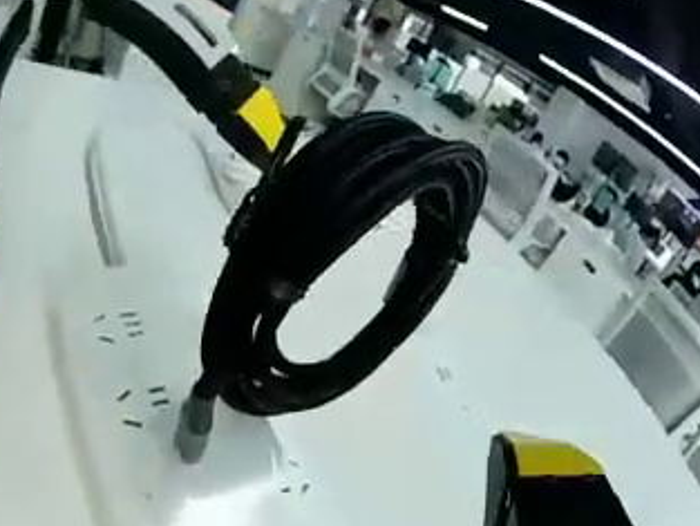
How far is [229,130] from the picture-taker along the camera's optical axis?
0.21 meters

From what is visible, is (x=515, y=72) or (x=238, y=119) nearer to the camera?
(x=238, y=119)

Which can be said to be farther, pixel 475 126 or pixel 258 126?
pixel 475 126

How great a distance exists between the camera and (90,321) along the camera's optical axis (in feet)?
0.65

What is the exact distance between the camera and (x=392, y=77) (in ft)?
11.76

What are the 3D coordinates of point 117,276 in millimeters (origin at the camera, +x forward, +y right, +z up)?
(227, -121, -8)

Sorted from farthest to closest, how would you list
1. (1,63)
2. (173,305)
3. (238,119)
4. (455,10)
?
(455,10), (173,305), (238,119), (1,63)

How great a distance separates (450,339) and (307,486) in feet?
0.95

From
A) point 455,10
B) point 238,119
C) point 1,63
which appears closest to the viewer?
point 1,63

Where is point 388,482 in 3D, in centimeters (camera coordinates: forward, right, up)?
(26.4, 3.0, -13.0)

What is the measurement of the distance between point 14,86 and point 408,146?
46.0cm

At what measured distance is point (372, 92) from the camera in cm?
302.2

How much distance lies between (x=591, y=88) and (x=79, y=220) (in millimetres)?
5603

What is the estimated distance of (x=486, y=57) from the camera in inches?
182.73

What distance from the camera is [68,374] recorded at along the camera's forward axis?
0.19 metres

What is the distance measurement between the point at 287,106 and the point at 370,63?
76.0 centimetres

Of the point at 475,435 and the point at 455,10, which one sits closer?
the point at 475,435

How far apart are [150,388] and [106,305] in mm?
53

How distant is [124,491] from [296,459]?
8.2 cm

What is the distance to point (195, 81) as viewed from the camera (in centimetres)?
19.2

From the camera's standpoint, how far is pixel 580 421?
1.611 feet

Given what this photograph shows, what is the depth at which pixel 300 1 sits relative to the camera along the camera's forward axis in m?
3.78

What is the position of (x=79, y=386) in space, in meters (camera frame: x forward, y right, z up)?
(0.173, -0.112, -0.055)
